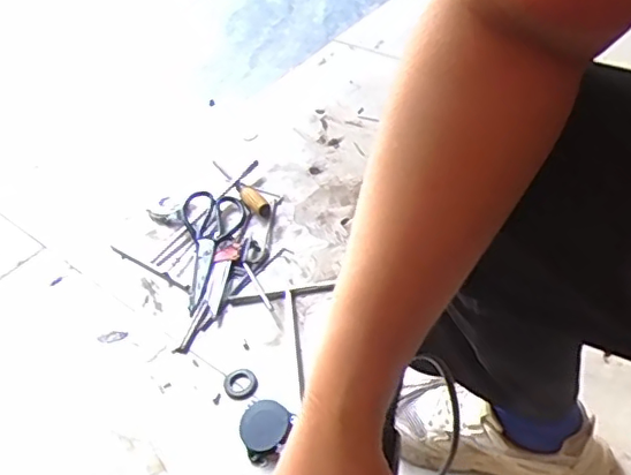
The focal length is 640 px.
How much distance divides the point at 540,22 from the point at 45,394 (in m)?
0.767

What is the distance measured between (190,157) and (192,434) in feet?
1.726

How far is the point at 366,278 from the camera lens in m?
0.296

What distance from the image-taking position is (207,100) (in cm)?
130.7

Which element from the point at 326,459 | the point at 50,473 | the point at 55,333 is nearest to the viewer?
the point at 326,459

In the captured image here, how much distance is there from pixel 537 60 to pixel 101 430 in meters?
0.705

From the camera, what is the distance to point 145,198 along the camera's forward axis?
1076mm

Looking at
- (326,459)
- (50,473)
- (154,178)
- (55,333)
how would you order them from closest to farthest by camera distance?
(326,459) → (50,473) → (55,333) → (154,178)

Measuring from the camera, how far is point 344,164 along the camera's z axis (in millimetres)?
1142

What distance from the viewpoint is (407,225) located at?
298mm

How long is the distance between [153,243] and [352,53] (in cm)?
66.1

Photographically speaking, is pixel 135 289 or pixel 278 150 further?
pixel 278 150

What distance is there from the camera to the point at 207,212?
1047mm

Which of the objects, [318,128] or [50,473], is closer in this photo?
[50,473]

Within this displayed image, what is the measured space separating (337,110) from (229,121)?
21.4 centimetres

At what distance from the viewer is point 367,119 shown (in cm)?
123.6

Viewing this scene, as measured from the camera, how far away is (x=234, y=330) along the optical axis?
35.16 inches

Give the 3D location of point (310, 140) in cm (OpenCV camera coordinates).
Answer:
(-1.0, -18.1, 120.1)

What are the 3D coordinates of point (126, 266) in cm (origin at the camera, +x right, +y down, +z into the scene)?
(-29.1, 4.5, 98.8)

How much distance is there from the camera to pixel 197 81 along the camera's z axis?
4.394 feet

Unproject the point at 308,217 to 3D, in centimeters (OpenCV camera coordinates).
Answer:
(-1.2, -3.3, 105.1)

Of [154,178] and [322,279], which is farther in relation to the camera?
[154,178]

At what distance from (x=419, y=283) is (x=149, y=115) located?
3.784ft
